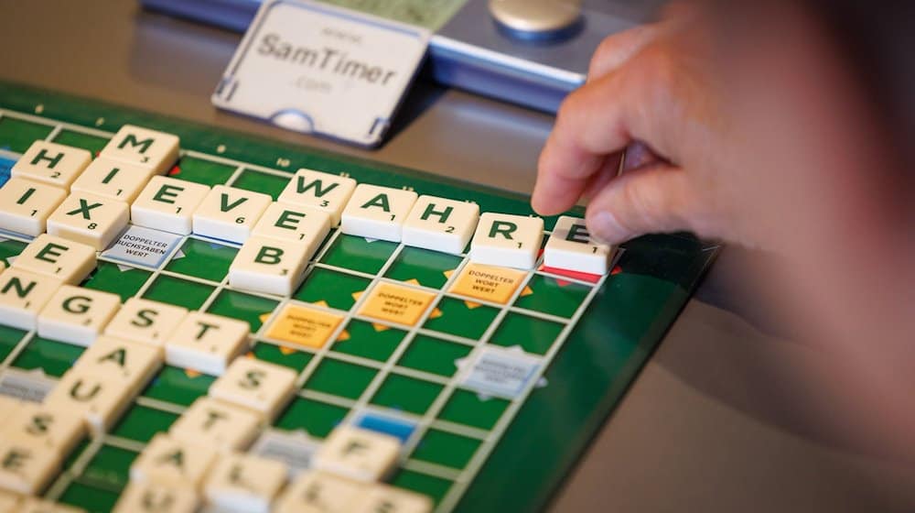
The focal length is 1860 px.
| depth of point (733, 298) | 48.0 cm |
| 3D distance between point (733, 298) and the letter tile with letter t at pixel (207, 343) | 13.6 cm |
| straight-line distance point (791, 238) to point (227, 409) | 13.7 cm |
